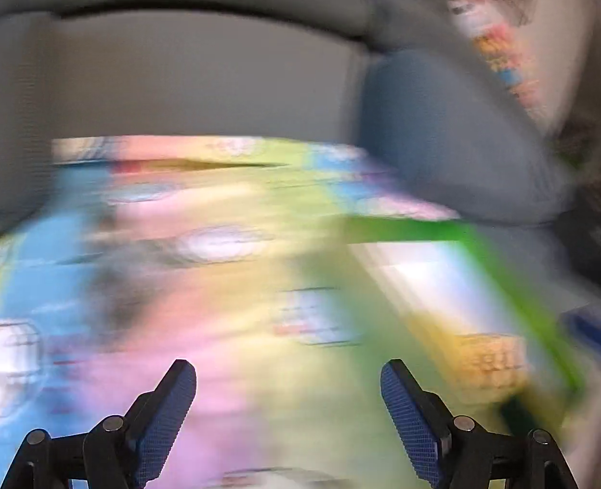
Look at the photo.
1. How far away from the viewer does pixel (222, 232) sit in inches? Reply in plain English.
It's roughly 13.5 in from the lens.
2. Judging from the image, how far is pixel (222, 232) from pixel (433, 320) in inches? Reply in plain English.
Somewhere around 10.3 in.
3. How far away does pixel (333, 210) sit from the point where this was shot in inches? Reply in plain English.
About 18.0 in.
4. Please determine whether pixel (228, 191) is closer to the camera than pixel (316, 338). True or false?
false
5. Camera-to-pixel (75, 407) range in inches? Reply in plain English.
Approximately 5.5 in.
